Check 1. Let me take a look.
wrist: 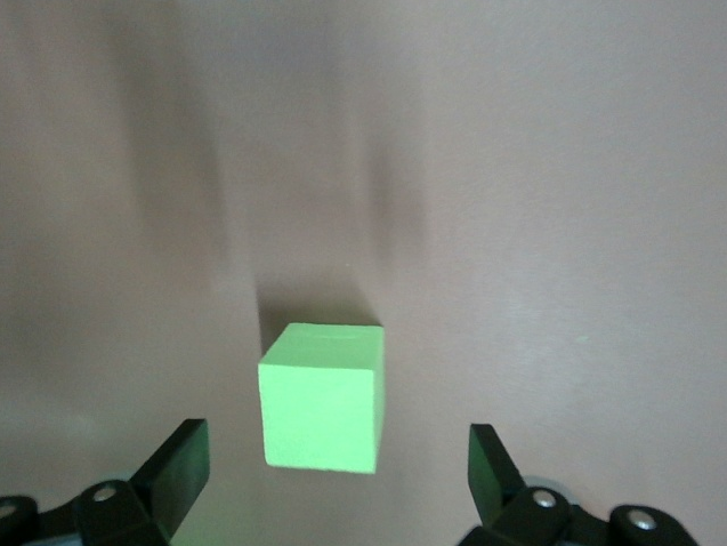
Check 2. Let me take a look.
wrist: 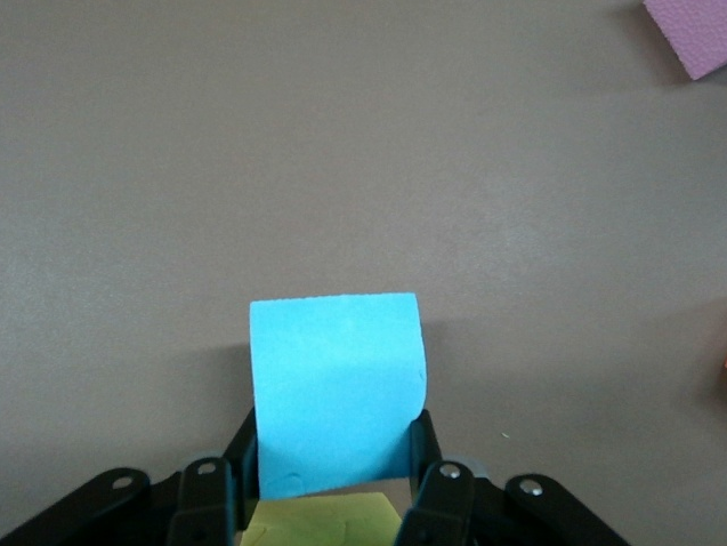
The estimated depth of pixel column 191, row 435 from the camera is 8 inches.
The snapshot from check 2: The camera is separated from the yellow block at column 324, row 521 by 6 inches.
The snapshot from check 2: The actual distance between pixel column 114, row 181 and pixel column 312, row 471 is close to 6 inches.
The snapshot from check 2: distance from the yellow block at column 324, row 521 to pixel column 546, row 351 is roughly 5 inches
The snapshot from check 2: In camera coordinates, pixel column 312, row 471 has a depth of 5 inches.
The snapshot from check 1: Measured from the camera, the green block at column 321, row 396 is 8 inches away.
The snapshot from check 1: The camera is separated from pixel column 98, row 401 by 12 inches.
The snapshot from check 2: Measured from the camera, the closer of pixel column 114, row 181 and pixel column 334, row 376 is pixel column 334, row 376.
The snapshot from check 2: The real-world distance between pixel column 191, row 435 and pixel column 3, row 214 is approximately 5 inches.
